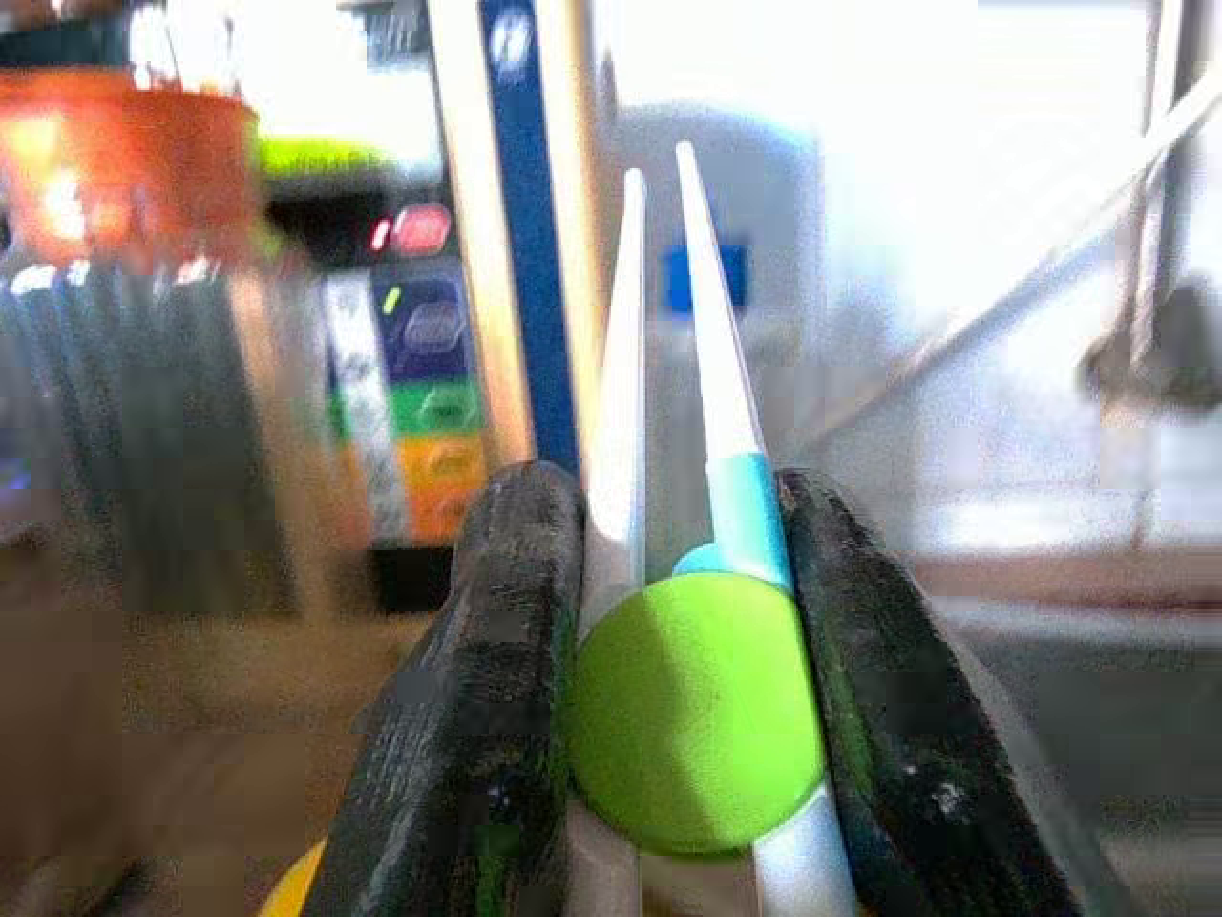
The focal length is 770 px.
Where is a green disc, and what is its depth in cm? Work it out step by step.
Position in the image: (694, 726)
Edges: (668, 580), (712, 853)
Apparent span = sqrt((712 - 668)**2 + (853 - 580)**2) = 277 px
True span ~ 2.5 cm
Distance = focal length * true span / apparent span = 770 * 2.5 / 277 = 6.9 cm
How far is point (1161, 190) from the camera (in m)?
0.395
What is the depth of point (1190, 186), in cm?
41.6
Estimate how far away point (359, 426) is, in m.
0.283
